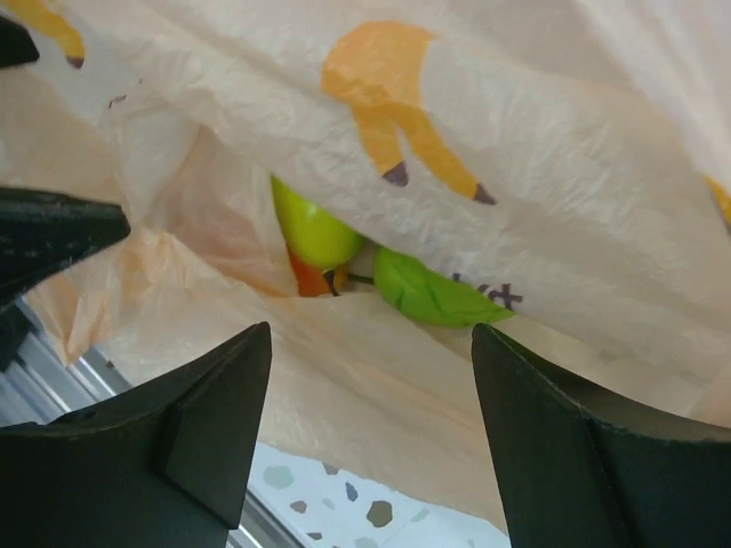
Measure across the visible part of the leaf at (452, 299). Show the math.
Physical span ≈ 5.7 cm
Edges: (374, 276), (509, 317)
Span in pixels = √((509 - 374)² + (317 - 276)²) = 141 px
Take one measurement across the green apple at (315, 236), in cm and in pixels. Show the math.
Physical span ≈ 3.8 cm
Edges: (274, 207), (350, 260)
Span in pixels = √((350 - 274)² + (260 - 207)²) = 93 px
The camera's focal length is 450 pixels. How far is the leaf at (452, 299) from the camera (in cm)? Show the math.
Distance = focal length · physical span / span in pixels = 450 · 5.7 / 141 = 18.2 cm
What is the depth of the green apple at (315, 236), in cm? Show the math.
Distance = focal length · physical span / span in pixels = 450 · 3.8 / 93 = 18.4 cm
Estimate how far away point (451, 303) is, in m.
0.168
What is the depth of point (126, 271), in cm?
17.2
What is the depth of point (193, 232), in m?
0.187
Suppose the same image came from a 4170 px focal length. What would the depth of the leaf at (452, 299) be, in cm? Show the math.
Distance = focal length · physical span / span in pixels = 4170 · 5.7 / 141 = 168.6 cm
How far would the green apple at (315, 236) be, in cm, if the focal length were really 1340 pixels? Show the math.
Distance = focal length · physical span / span in pixels = 1340 · 3.8 / 93 = 54.8 cm
